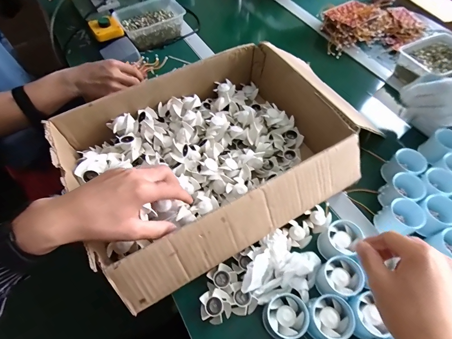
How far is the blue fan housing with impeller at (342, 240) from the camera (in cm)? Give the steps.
Endpoints: (317, 237), (364, 237)
Actual span ≈ 7.3 cm
Apparent span = 364 − 317 = 47 px
Focal length ≈ 270 px
Distance from the camera = focal length × actual span / apparent span = 270 × 7.3 / 47 = 41.9 cm
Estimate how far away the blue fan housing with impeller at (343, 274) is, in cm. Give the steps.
Endpoints: (315, 278), (365, 278)
Actual span ≈ 7.1 cm
Apparent span = 365 − 315 = 50 px
Distance from the camera = focal length × actual span / apparent span = 270 × 7.1 / 50 = 38.3 cm
